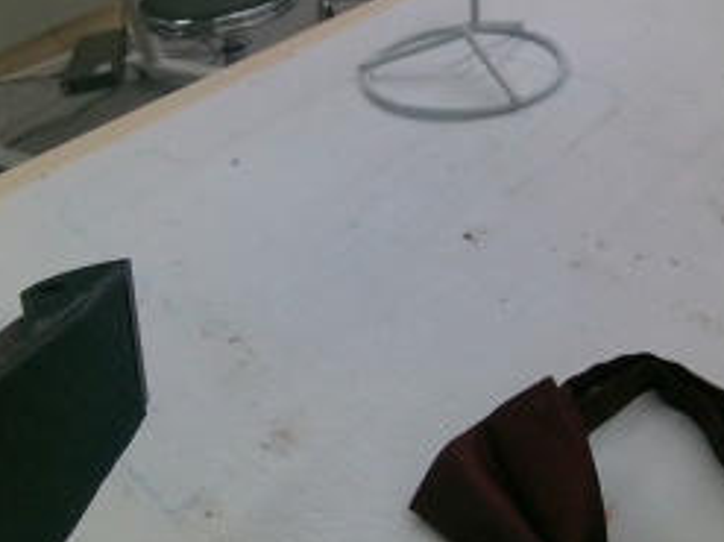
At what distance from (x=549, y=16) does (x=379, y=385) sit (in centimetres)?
36.3

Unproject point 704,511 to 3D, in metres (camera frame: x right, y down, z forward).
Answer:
(0.102, 0.071, 0.187)

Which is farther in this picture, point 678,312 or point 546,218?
point 546,218

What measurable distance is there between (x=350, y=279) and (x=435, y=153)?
4.20 inches

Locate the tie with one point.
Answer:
[552, 479]

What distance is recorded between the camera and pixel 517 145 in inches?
13.75

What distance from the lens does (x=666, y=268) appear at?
10.34 inches

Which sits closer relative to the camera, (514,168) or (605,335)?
(605,335)

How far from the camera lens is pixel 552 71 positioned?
0.409 m

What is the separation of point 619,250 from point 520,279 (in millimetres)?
47

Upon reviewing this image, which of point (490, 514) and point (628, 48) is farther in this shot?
point (628, 48)

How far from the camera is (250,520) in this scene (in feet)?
0.678

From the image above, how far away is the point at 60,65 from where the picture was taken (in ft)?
7.498

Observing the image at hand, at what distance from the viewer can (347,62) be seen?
45.8cm

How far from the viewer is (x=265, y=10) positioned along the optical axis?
1.187 meters

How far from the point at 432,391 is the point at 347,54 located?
315mm

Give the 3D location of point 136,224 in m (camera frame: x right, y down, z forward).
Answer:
(-0.120, -0.025, 0.341)

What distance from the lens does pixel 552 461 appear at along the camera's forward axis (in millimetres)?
177
